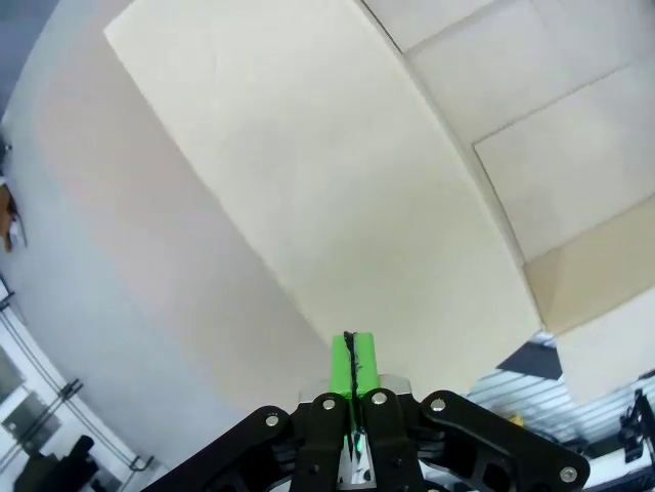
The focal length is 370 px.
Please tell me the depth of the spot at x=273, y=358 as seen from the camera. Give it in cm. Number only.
47.5
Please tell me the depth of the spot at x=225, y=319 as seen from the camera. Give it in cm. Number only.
46.5
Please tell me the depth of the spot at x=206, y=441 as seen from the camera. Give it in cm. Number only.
236.8
